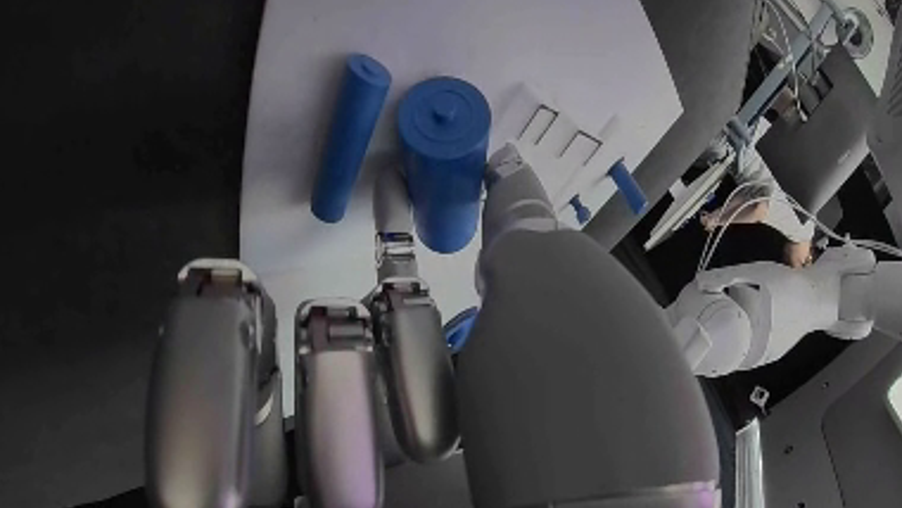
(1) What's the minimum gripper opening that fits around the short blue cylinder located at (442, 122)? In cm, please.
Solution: 2.8 cm or so.
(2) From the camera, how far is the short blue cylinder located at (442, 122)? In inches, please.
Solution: 4.2 in from the camera.
